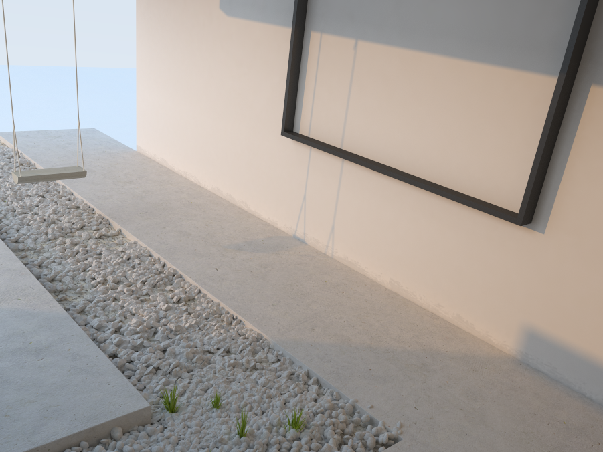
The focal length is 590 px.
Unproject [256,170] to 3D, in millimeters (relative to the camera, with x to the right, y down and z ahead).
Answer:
(-360, -445, 4806)

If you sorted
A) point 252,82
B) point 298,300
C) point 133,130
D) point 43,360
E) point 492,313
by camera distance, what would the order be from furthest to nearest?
point 133,130
point 252,82
point 298,300
point 492,313
point 43,360

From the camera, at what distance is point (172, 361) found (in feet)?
9.28

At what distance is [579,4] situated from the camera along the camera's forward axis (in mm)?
2766

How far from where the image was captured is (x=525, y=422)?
270cm

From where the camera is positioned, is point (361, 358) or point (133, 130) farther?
point (133, 130)

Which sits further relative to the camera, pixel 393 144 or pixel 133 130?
pixel 133 130

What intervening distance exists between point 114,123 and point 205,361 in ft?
27.8

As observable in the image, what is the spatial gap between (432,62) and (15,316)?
260cm

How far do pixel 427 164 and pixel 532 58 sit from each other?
806 millimetres

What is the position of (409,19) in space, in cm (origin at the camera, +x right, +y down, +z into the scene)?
(62, -117, 347)

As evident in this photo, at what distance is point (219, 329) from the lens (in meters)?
3.20

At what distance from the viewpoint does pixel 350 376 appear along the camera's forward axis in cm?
289

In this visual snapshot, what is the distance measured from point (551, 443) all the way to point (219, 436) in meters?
1.48

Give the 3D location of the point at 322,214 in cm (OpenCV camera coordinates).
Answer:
(15, -8, 429)

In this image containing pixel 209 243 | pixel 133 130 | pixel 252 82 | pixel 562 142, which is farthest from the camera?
pixel 133 130

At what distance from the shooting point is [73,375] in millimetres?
2547

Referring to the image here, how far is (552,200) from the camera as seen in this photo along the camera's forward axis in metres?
2.98

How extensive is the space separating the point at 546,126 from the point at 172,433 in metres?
2.20

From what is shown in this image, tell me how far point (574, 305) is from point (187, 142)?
12.2ft

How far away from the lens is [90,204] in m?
4.73

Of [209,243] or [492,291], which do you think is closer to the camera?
[492,291]

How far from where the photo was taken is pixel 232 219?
4769 millimetres
